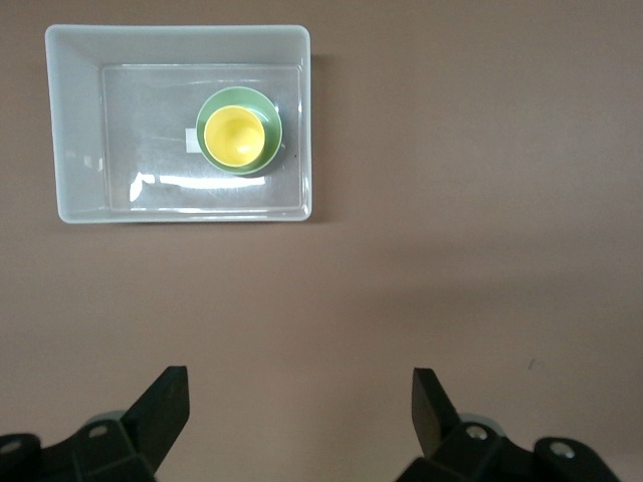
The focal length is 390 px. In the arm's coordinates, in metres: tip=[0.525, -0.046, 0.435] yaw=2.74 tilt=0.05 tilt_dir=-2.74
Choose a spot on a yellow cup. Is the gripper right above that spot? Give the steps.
Yellow cup: at (233, 135)
Going straight down, the gripper lands at: (309, 270)
Error right in the image ≈ -0.097 m
Error up in the image ≈ 0.193 m
Image right, in the arm's axes = (cos(yaw), sin(yaw)) = (cos(2.74), sin(2.74)) = (-0.920, 0.391)
Image up, in the arm's axes = (-sin(yaw), cos(yaw)) = (-0.391, -0.920)
Move = error right × image right + error up × image up = -0.097 × (-0.920, 0.391) + 0.193 × (-0.391, -0.920) = (0.014, -0.215) m
Goal = tip + move = (0.525, -0.046) + (0.014, -0.215) = (0.539, -0.261) m
Distance to move = √(0.014² + (-0.215)²) = 0.215 m
Lined up (within 0.02 m)? 0.215 ≥ 0.02, so no
